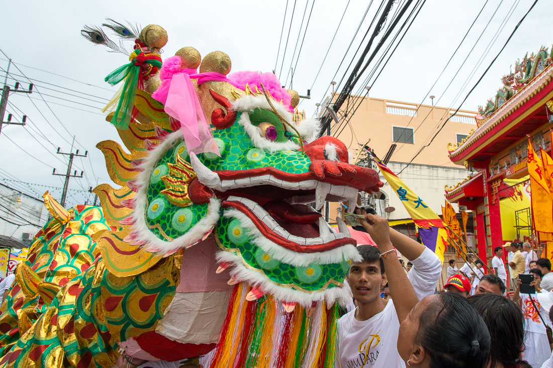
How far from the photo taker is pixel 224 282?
177 cm

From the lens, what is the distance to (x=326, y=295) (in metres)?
1.55

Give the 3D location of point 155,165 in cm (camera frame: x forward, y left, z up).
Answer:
(199, 62, 9)

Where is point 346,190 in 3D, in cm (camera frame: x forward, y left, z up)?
(166, -30, -3)

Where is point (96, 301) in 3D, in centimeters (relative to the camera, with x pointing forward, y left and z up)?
(196, 90, -59)

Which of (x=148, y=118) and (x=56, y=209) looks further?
(x=56, y=209)

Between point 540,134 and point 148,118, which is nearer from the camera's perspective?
point 148,118

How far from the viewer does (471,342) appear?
1.00 meters

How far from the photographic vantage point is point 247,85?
6.45 feet

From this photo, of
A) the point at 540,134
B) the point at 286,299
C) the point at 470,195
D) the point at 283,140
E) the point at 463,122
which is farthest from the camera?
the point at 463,122

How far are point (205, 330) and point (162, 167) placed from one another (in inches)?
31.2

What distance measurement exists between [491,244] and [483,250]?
115 cm

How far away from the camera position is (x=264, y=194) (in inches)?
71.0

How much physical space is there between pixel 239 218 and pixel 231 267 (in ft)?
0.67

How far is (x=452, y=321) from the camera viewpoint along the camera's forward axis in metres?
1.01

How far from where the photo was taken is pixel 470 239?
15.5 metres

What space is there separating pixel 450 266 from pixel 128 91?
29.2 feet

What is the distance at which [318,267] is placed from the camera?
1548 mm

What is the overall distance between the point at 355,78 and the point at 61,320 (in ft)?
15.7

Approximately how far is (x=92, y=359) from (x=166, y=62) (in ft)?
5.39

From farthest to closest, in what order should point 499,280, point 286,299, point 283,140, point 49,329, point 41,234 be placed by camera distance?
point 41,234 > point 499,280 > point 49,329 > point 283,140 > point 286,299

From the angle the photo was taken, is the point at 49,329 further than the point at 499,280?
No

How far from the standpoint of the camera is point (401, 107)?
2141 cm
